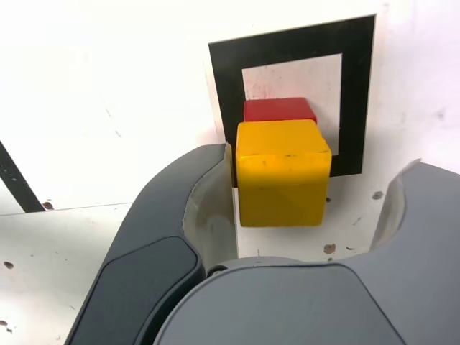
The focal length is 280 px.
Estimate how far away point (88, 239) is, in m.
0.26
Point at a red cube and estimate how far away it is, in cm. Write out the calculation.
Pixel: (279, 111)
Opposite edges: (243, 109), (312, 110)
Size in the image = √((312 - 243)² + (110 - 109)²) = 69 px
Real size ≈ 4.0 cm
Distance from the camera = focal length · real size / size in the image = 280 · 4.0 / 69 = 16.2 cm
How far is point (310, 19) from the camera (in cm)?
16.2
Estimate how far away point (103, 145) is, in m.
0.21
